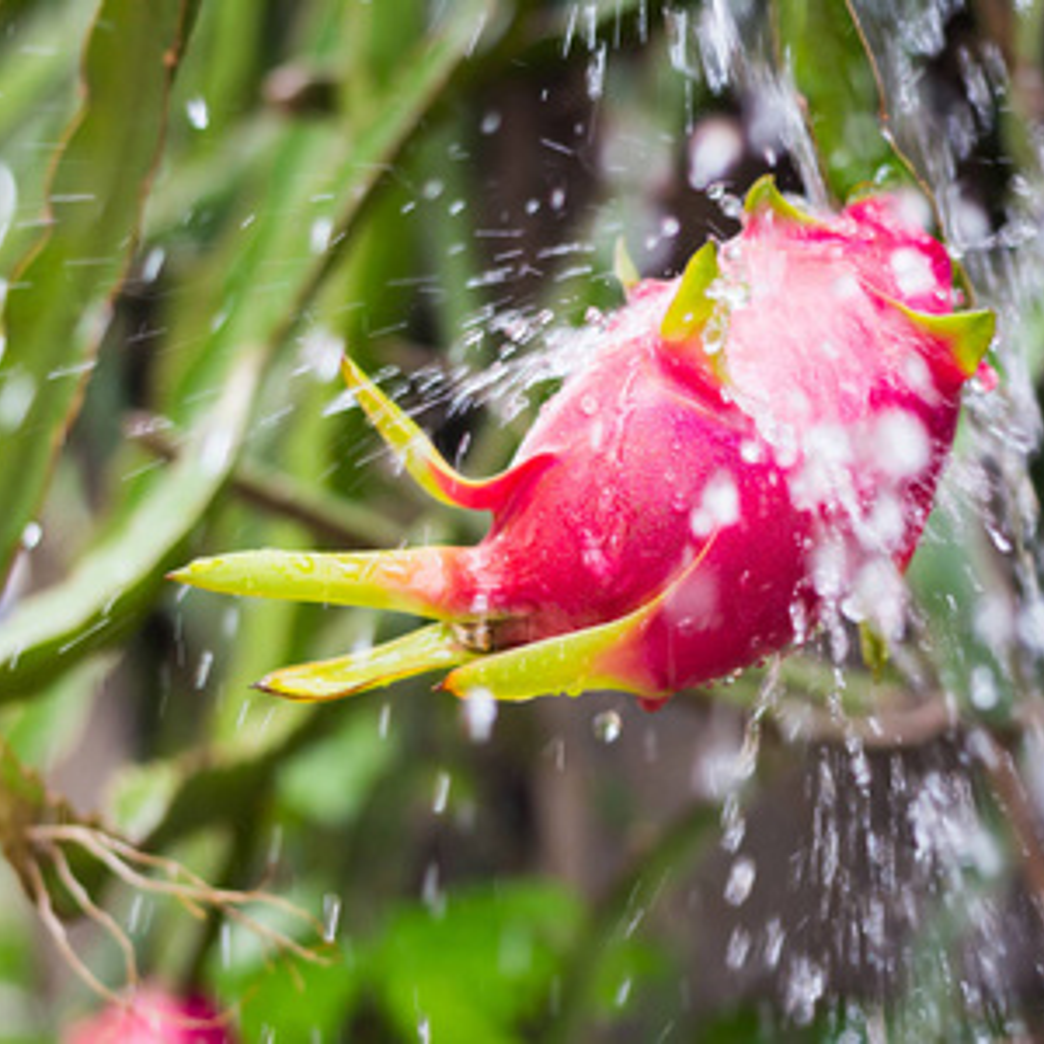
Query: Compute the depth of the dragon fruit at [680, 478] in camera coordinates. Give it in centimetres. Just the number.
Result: 43
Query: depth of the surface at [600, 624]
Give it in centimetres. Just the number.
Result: 42
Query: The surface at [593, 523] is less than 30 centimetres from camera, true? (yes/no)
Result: no
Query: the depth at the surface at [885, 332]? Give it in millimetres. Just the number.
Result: 445
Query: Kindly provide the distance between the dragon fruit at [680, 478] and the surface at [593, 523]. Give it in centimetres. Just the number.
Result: 2
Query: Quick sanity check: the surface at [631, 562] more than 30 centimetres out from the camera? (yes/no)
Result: yes
